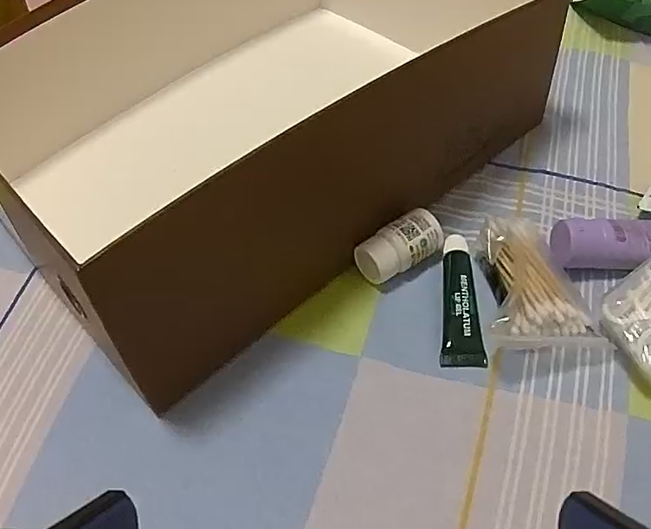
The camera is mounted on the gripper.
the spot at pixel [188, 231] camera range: 26.1 cm
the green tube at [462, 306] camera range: 34.4 cm
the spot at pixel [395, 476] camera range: 29.4 cm
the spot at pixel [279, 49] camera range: 52.8 cm
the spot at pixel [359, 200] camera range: 34.4 cm
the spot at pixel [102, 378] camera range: 33.7 cm
